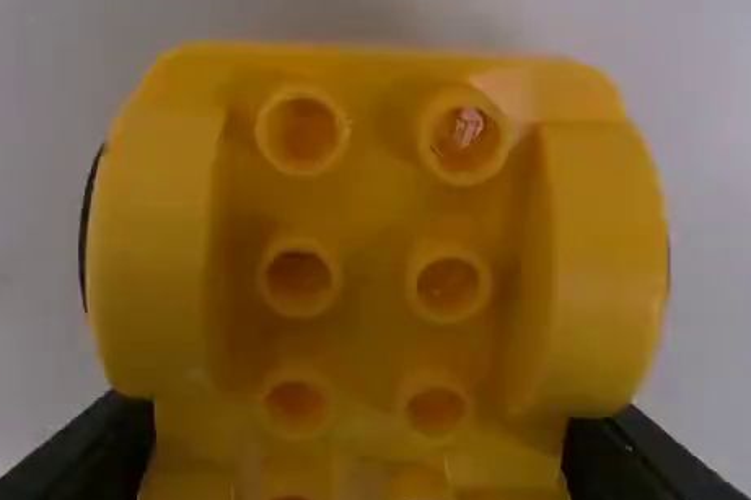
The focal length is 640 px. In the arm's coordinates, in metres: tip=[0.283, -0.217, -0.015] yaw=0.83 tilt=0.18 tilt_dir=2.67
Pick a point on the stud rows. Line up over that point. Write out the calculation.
Stud rows: pixel (298, 282)
Spot straight below the gripper: (356, 406)
Error right in the picture ≈ -0.006 m
Error up in the picture ≈ 0.030 m
Picture right, in the arm's axes = (cos(yaw), sin(yaw)) = (cos(0.83), sin(0.83)) = (0.675, 0.738)
Picture up, in the arm's axes = (-sin(yaw), cos(yaw)) = (-0.738, 0.675)
Move = error right × picture right + error up × picture up = -0.006 × (0.675, 0.738) + 0.030 × (-0.738, 0.675) = (-0.026, 0.016) m
New position = tip + move = (0.283, -0.217) + (-0.026, 0.016) = (0.257, -0.201) m
Distance to move = √((-0.026)² + 0.016²) = 0.031 m
Lined up before the move (within 0.02 m)? 0.031 ≥ 0.02, so no
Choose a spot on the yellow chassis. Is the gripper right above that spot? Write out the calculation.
Yellow chassis: pixel (375, 206)
Spot straight below the gripper: (356, 406)
Error right in the picture ≈ 0.003 m
Error up in the picture ≈ 0.038 m
Picture right, in the arm's axes = (cos(yaw), sin(yaw)) = (cos(0.83), sin(0.83)) = (0.675, 0.738)
Picture up, in the arm's axes = (-sin(yaw), cos(yaw)) = (-0.738, 0.675)
Move = error right × picture right + error up × picture up = 0.003 × (0.675, 0.738) + 0.038 × (-0.738, 0.675) = (-0.026, 0.028) m
New position = tip + move = (0.283, -0.217) + (-0.026, 0.028) = (0.257, -0.189) m
Distance to move = √((-0.026)² + 0.028²) = 0.038 m
Lined up (within 0.02 m)? 0.038 ≥ 0.02, so no
